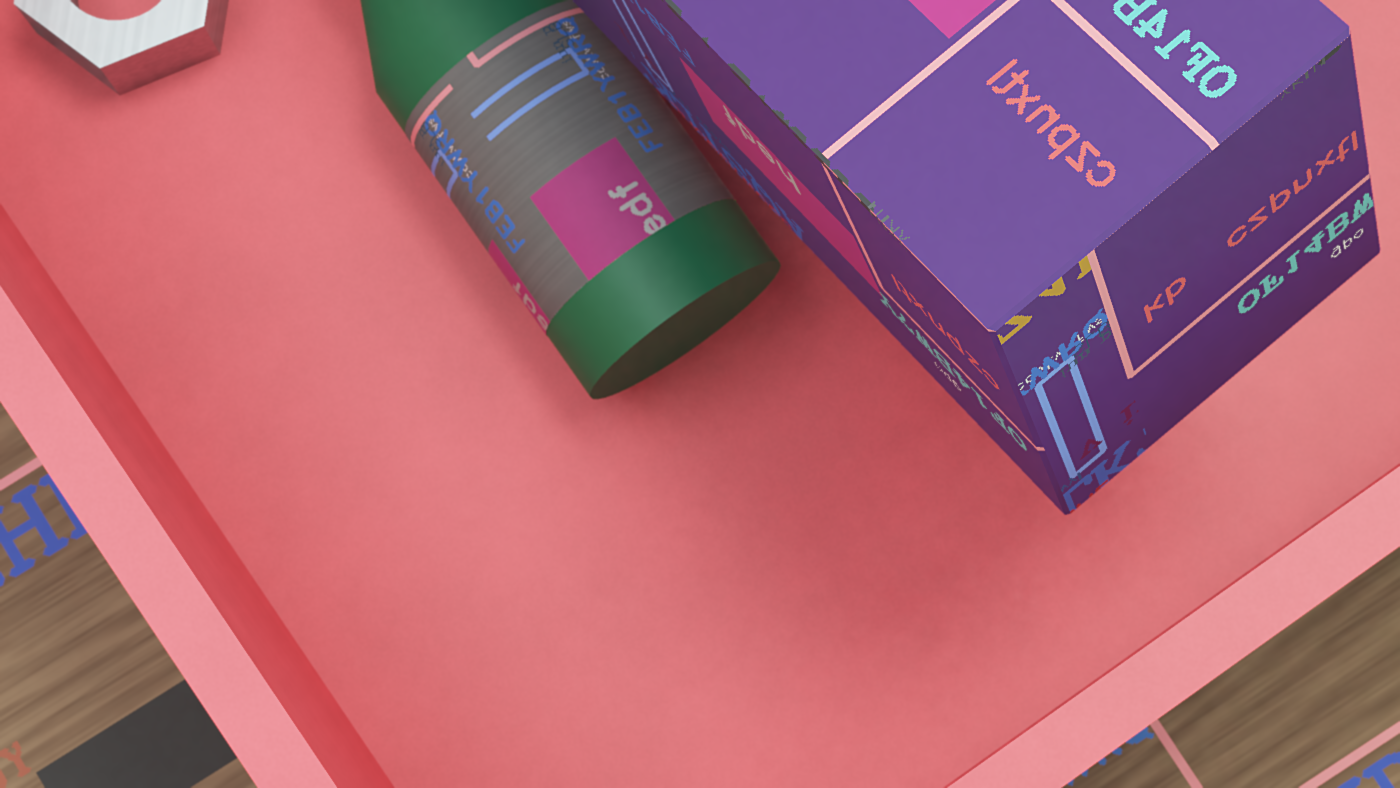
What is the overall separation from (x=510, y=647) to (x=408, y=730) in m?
0.026

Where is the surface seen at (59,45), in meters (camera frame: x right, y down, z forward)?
(-0.131, -0.071, 0.609)

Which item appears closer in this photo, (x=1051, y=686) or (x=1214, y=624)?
(x=1214, y=624)

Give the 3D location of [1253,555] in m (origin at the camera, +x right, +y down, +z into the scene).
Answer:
(0.110, 0.032, 0.596)

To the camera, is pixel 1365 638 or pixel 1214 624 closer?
pixel 1214 624

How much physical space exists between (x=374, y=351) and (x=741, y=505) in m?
0.081

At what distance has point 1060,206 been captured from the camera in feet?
1.448

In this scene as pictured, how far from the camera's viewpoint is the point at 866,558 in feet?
1.958

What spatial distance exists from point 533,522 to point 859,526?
6.5 cm

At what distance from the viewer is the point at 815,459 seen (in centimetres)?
60.0

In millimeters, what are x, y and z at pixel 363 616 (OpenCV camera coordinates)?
(-67, 44, 596)

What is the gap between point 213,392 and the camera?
0.604 metres

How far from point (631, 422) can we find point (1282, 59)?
0.197 m

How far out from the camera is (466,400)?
1.979 feet

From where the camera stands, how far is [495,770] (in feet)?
1.936

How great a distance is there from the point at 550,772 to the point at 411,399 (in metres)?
0.080

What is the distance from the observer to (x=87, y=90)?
2.019 ft

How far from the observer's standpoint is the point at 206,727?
1.952ft

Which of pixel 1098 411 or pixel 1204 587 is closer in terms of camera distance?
pixel 1098 411

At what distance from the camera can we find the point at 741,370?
604 millimetres

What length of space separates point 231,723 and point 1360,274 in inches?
10.15
